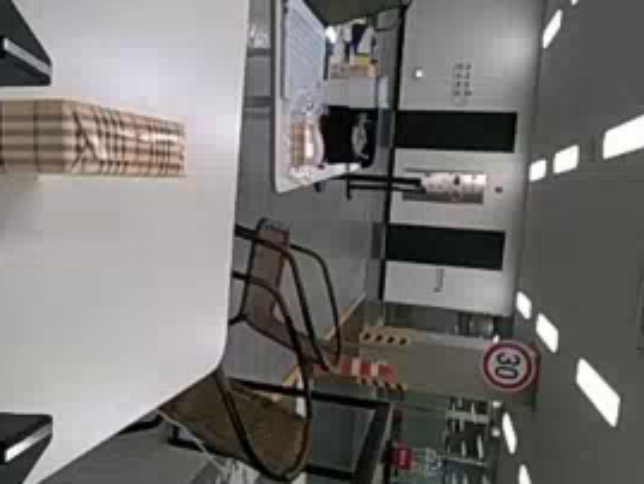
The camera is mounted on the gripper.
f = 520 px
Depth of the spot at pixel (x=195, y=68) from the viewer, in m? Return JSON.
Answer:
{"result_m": 0.540}
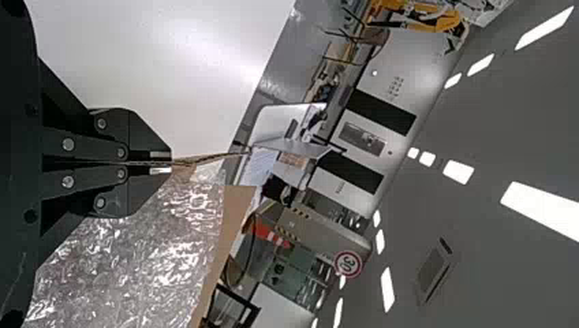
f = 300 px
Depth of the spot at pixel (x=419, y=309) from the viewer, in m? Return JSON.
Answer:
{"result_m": 3.805}
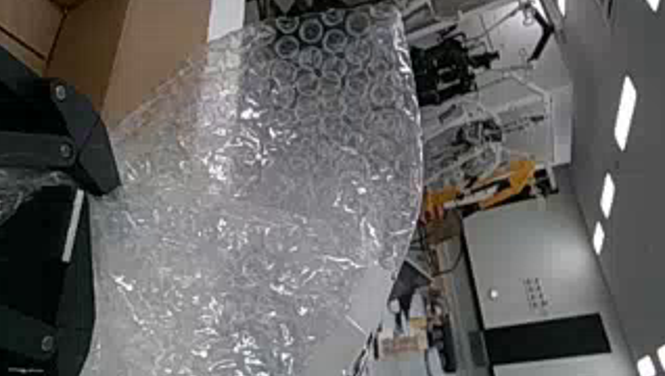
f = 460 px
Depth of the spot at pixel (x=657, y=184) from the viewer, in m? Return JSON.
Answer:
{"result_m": 4.907}
